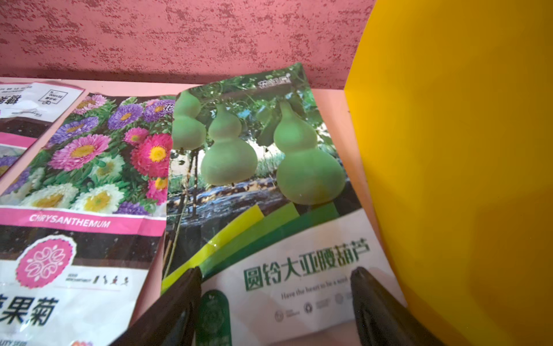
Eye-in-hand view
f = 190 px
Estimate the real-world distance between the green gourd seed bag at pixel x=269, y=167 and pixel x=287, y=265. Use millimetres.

57

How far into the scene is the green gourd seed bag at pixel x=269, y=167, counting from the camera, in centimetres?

13.0

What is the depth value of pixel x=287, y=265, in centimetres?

10.0

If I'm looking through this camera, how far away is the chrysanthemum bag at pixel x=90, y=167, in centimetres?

13.4

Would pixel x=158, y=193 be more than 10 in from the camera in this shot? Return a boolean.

False

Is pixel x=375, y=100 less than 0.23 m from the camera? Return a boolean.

True

